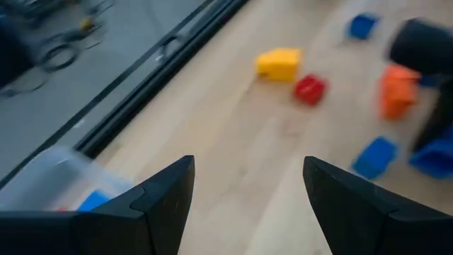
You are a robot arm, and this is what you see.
check: width of the red block at column 310, row 86 < 50 millimeters? Return a boolean. true
Work out how far the small blue cube block at column 96, row 198 is from the camera's viewpoint. (in mm) Use a full sentence. Along the camera's viewing axis, the small blue cube block at column 96, row 198 is 209 millimeters out.
What distance separates the small blue cube block at column 96, row 198 from the red block at column 310, row 86 in mm? Use a full sentence. The small blue cube block at column 96, row 198 and the red block at column 310, row 86 are 266 millimeters apart.
